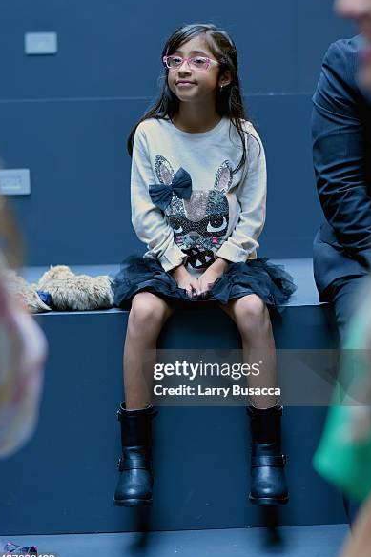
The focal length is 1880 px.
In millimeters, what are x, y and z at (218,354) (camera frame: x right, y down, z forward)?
(87, 197, 4880)

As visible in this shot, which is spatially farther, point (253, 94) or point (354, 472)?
point (253, 94)

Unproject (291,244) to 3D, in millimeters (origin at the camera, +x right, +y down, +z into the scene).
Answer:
(386, -124, 6869)

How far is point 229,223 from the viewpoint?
5.02m

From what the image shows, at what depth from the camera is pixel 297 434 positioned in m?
4.91

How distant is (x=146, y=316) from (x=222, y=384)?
34cm

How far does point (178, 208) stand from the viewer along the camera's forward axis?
196 inches

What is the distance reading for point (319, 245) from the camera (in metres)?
4.69

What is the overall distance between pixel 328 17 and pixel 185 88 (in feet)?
6.81

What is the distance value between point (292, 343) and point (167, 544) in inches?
23.9

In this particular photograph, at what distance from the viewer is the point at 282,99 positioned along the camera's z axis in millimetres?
6807

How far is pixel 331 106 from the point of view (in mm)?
4491

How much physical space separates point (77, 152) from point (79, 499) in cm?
217

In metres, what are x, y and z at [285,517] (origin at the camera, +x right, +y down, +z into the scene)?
(0.26, 0.62, 4.91)

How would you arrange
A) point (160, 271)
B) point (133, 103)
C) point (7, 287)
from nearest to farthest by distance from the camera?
point (7, 287) → point (160, 271) → point (133, 103)

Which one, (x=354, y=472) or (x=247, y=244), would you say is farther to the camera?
(x=247, y=244)

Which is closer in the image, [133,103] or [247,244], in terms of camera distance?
[247,244]

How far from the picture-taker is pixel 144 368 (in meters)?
4.76

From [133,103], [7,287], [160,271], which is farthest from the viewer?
[133,103]

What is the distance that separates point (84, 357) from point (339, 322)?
2.46 feet

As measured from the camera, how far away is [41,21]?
6945 mm

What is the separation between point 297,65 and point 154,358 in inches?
96.2

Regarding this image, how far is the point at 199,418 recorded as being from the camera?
491 centimetres
